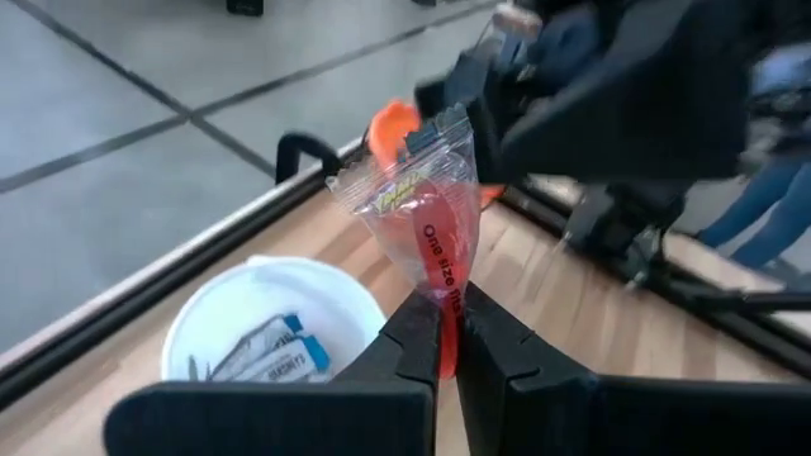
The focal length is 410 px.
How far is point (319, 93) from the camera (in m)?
2.434
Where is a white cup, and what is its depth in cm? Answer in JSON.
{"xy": [276, 285], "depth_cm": 32.8}
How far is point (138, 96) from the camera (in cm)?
200.3
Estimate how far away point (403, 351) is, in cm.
6.7
